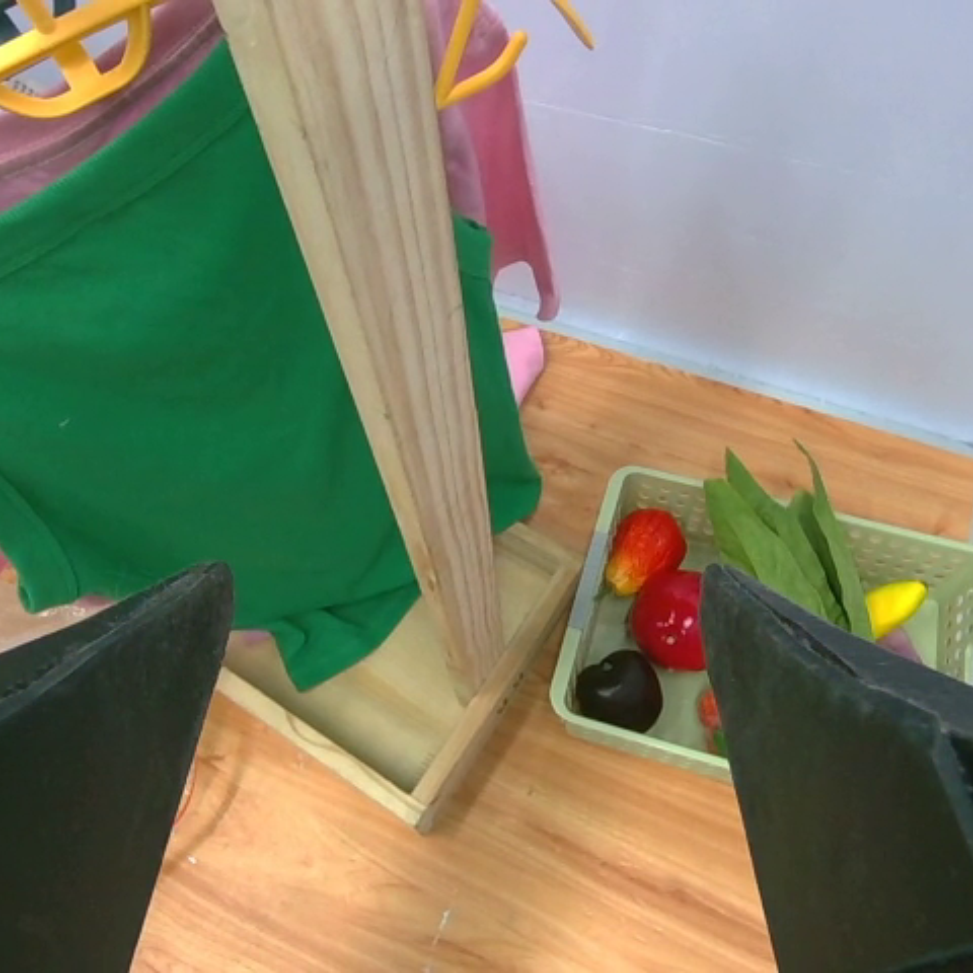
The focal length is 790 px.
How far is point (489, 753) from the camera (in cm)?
60.6
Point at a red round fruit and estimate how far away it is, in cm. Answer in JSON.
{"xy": [667, 609], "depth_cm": 58.8}
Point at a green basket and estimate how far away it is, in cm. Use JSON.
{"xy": [963, 609], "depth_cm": 60.0}
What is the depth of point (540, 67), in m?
0.615
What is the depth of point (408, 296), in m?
0.243
